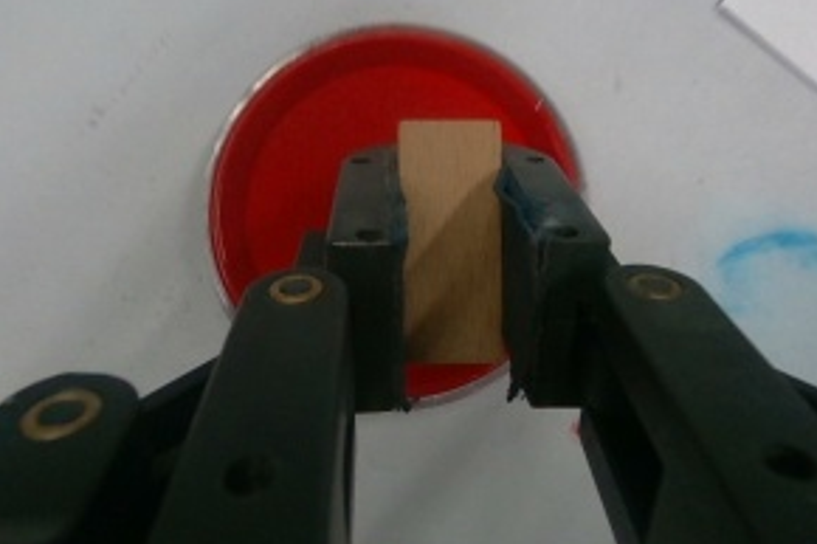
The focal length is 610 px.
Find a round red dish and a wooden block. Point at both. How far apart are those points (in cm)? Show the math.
Round red dish: at (376, 77), depth ≈ 12.9 cm
Wooden block: at (449, 150), depth ≈ 9.8 cm
Offset across the image ≈ 2.4 cm
Depth offset = 12.9 − 9.8 = 3.1 cm
Distance = √(offset across the image² + depth offset²) = √(2.4² + 3.1²) = 3.9 cm
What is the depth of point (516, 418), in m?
0.14
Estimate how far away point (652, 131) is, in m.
0.14
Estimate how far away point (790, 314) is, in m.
0.14
